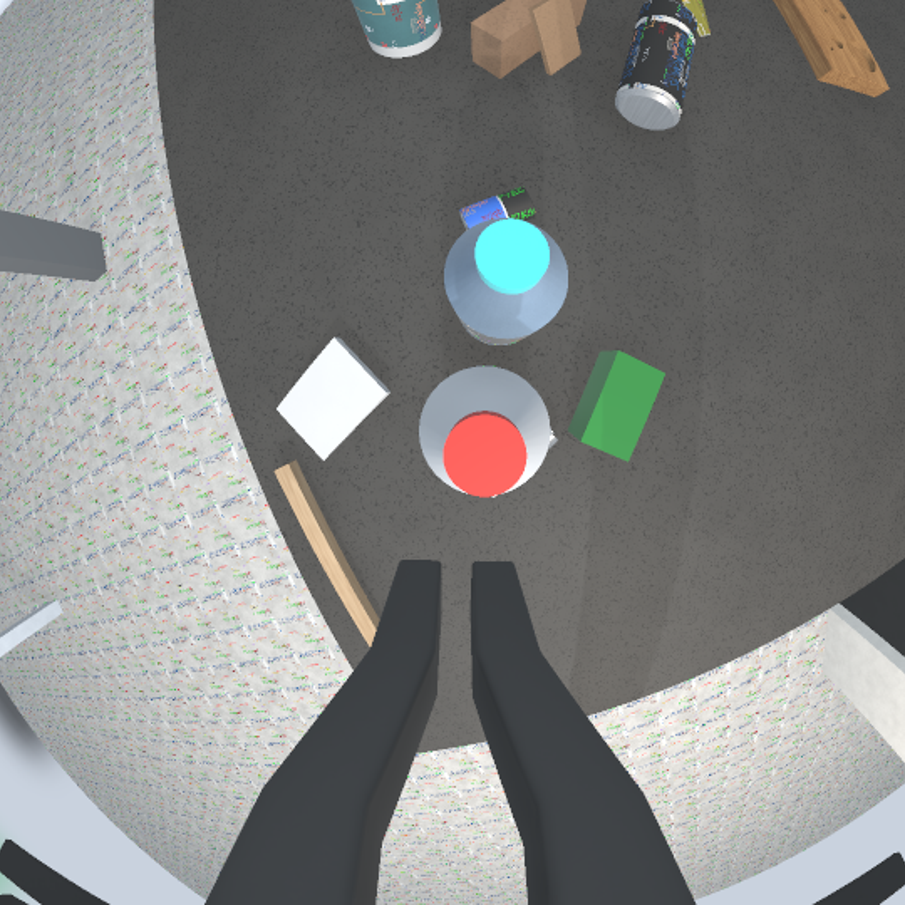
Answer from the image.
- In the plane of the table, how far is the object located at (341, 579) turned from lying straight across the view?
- 67°
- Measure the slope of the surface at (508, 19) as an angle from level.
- 0°
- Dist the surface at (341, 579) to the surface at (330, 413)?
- 5.4 inches
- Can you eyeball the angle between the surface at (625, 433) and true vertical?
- 90°
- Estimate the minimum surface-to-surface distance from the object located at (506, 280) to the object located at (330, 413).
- 2.9 inches
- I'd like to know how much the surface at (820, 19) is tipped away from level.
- 1°
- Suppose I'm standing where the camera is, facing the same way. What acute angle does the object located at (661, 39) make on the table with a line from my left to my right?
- 72°
